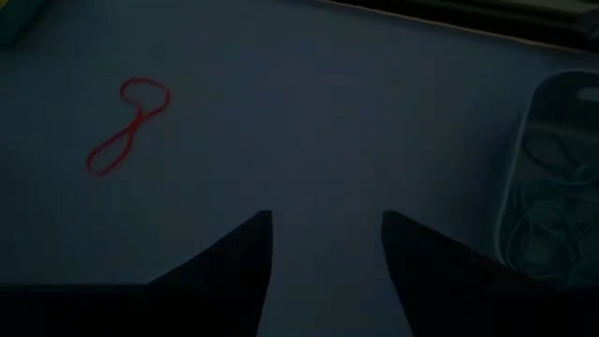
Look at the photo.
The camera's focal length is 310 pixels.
Determine whether the teal basket seen at (x=552, y=187) is within 10 cm of the end-effector fingertips. Yes or no? No
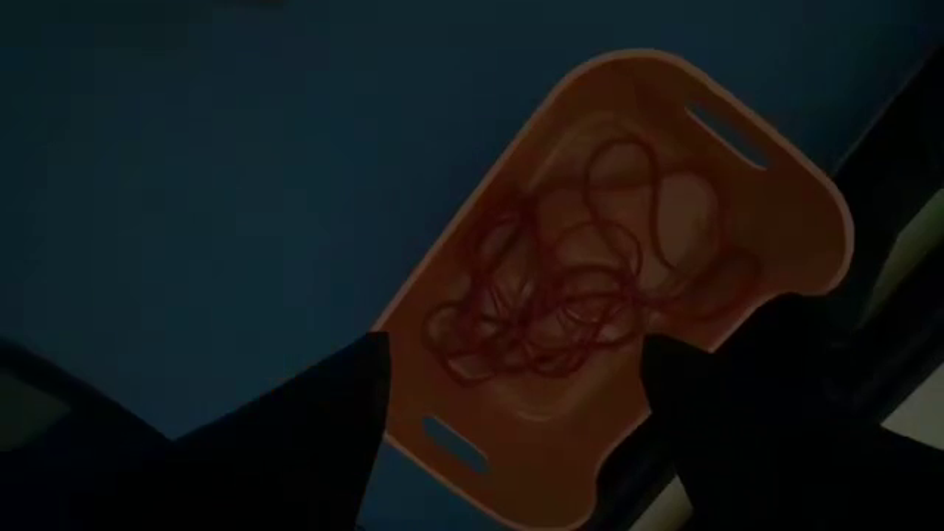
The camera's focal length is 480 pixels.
Determine whether the orange basket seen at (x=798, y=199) is within 8.2 cm of the end-effector fingertips. Yes or no? No
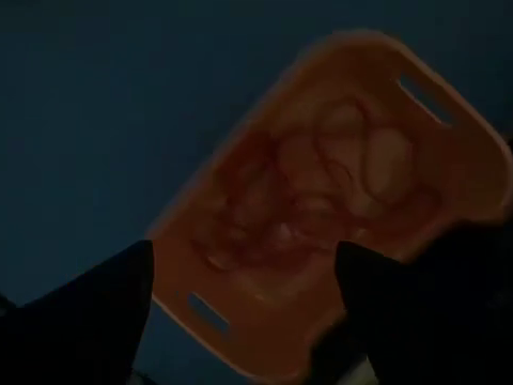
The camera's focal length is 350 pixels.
Determine whether the orange-red basket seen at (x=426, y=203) is within 6 cm of the end-effector fingertips. Yes or no? No
